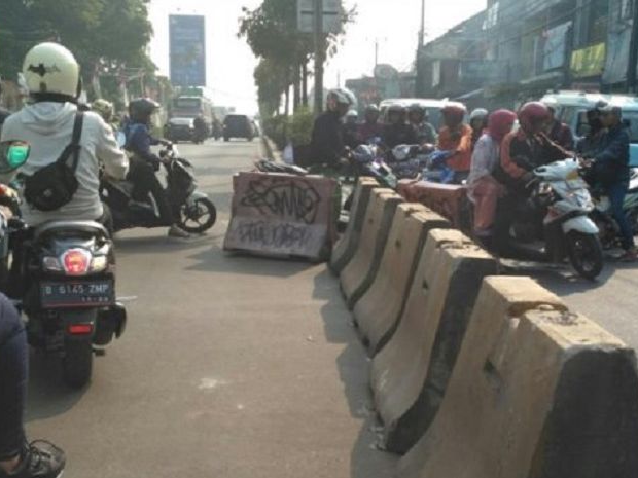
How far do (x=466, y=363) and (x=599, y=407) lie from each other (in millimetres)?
840

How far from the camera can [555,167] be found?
24.8 feet

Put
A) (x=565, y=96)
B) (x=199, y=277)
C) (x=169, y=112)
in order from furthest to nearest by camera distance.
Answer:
1. (x=169, y=112)
2. (x=565, y=96)
3. (x=199, y=277)

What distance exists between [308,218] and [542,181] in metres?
2.38

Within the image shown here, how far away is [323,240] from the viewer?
27.1ft

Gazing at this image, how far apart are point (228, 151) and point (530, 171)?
2802 centimetres

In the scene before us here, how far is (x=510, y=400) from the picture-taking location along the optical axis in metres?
2.31

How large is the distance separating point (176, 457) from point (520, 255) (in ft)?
16.7

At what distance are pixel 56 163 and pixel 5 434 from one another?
209 cm

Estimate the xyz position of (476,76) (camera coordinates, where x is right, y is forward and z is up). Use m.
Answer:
(8.86, 45.27, 9.12)

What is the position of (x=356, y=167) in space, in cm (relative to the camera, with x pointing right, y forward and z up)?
(47, 1006, 90)

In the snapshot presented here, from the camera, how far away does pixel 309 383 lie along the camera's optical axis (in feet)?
14.9

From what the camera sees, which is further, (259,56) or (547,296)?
(259,56)

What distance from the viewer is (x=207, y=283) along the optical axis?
7275mm

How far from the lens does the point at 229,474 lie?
132 inches

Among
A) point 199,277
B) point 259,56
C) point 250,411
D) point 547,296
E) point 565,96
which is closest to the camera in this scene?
point 547,296

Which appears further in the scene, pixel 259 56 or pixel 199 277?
pixel 259 56

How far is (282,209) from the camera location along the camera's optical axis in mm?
8515

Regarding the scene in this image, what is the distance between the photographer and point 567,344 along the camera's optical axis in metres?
2.10

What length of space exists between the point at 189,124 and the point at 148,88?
3368 centimetres

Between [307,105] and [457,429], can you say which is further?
[307,105]

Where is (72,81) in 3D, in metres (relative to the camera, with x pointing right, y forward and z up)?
(-1.40, 4.56, 0.89)

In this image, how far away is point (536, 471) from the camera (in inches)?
81.2
